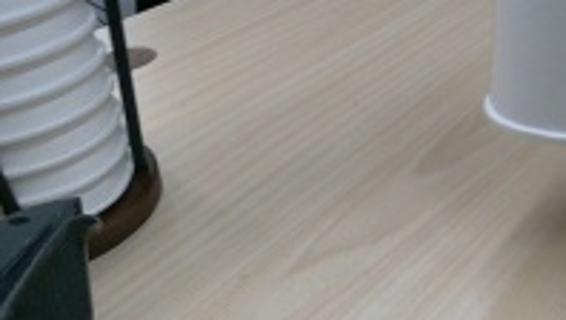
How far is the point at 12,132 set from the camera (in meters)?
0.229

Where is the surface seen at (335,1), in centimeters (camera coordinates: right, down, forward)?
(4.3, -13.0, 51.5)

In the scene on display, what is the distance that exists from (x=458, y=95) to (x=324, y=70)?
9.1cm

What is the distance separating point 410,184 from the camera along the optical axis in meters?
0.278

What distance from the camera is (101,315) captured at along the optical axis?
0.228 metres

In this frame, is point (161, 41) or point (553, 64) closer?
point (553, 64)

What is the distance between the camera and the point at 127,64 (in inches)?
10.55

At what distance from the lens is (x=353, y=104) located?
35.3 cm

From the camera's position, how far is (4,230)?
0.086 meters

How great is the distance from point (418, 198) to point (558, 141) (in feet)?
0.284

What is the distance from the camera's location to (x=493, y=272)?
0.735ft

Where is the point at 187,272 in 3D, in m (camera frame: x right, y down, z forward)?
(-0.037, 0.044, 0.242)

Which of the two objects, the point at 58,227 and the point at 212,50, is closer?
the point at 58,227

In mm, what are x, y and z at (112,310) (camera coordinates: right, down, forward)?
(-63, 56, 229)

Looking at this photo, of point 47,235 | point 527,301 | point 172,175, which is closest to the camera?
point 47,235

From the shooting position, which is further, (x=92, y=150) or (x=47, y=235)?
(x=92, y=150)

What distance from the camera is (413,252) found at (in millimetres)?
239

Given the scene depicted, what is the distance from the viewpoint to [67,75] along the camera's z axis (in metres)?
0.236

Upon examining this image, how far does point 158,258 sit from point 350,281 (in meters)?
0.079

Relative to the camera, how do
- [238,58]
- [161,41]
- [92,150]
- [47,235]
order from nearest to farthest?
[47,235]
[92,150]
[238,58]
[161,41]

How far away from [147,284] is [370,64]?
220mm

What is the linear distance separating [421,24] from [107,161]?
27.6 cm
